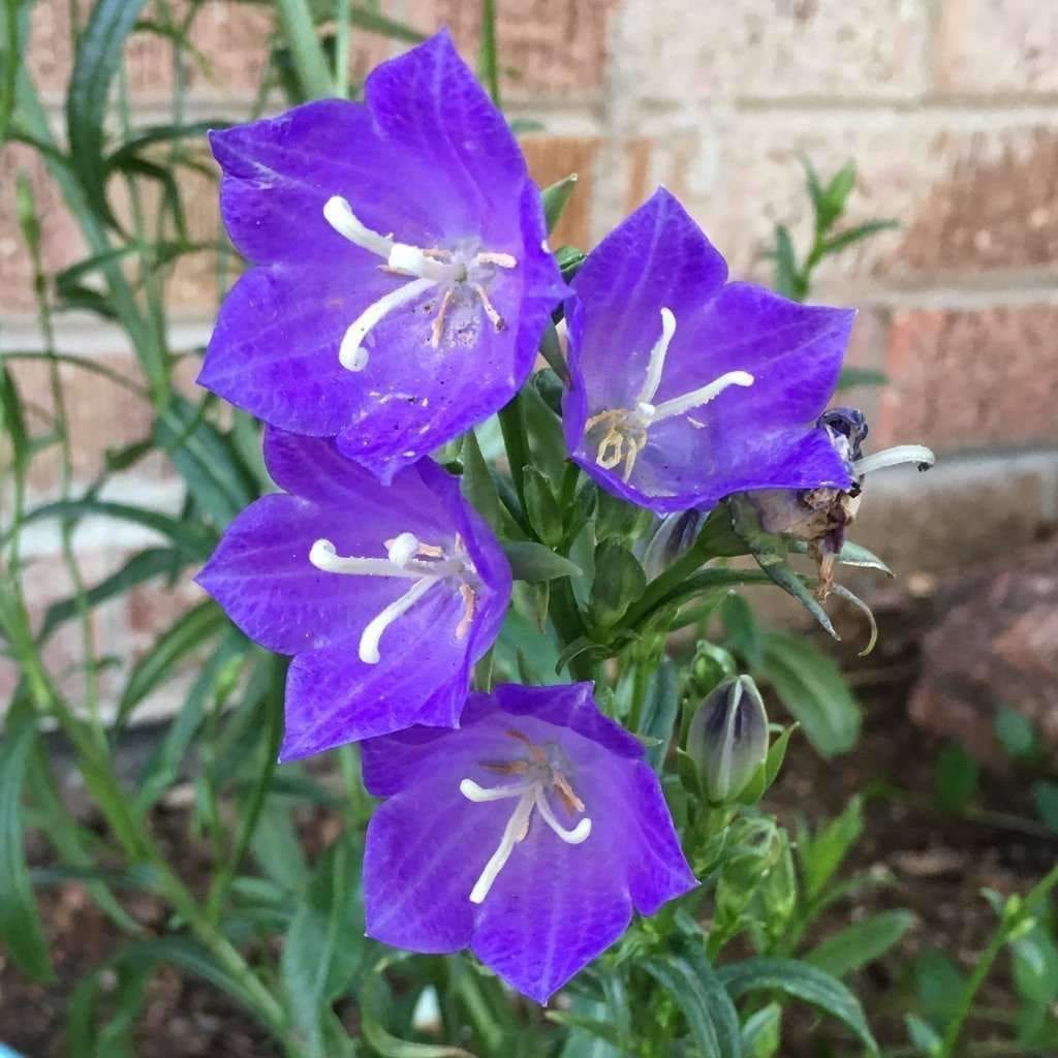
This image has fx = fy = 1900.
Input: distance from the green flower bud at (729, 738) to the blue-purple bloom at (383, 263)?
Output: Straight line: 6.4 cm.
Input: Estimate depth: the spot at pixel (399, 401).
Output: Maybe 19.6 cm.
Input: distance from camera to the blue-purple bloom at (383, 263)?
Output: That's 20.8 cm.
Input: Checking: how far is the green flower bud at (729, 738) from my camera right now?
Output: Depth: 20.9 cm.
